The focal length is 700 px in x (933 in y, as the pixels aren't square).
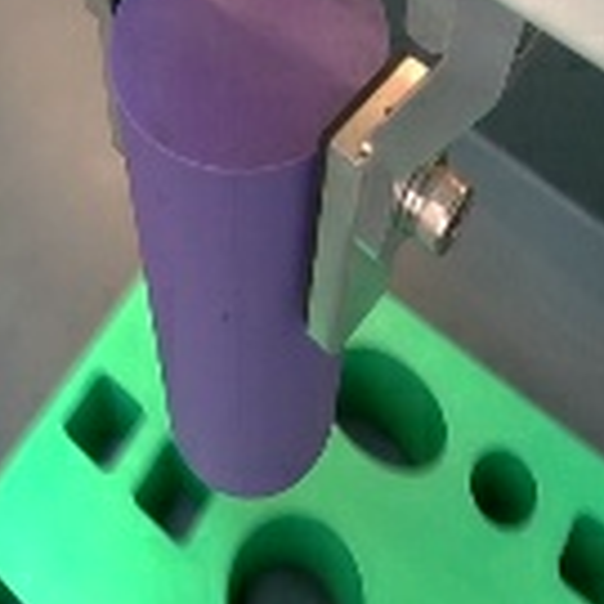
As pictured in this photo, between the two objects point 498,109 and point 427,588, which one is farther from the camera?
point 498,109

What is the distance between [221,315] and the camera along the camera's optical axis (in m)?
0.137

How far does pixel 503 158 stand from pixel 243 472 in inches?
12.13

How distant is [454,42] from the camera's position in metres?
0.102

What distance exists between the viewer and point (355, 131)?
11.4 cm

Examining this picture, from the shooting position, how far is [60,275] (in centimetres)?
37.7

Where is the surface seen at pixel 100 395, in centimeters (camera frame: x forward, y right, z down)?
(30.7, -9.1, 3.2)

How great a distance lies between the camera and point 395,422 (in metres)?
0.344

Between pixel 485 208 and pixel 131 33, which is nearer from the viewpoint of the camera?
pixel 131 33

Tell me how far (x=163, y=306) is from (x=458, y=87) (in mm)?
70

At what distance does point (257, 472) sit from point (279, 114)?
8.3 cm

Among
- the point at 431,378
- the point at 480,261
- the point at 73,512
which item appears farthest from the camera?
the point at 480,261

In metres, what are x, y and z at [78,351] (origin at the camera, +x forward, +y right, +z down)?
(0.359, -0.119, 0.019)

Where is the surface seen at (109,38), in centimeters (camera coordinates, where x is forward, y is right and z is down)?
(13.8, -3.8, -4.0)

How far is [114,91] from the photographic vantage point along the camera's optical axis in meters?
0.122

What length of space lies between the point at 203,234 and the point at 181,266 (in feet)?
0.034

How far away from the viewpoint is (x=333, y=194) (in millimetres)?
117

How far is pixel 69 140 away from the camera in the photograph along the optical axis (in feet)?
1.370

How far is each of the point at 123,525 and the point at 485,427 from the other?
15.5cm

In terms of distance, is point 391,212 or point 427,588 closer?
point 391,212

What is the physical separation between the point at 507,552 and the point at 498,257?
0.157 metres

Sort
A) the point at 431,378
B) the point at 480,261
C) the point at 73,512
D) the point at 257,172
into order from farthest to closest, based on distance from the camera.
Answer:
the point at 480,261, the point at 431,378, the point at 73,512, the point at 257,172

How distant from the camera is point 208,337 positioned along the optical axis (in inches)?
5.62
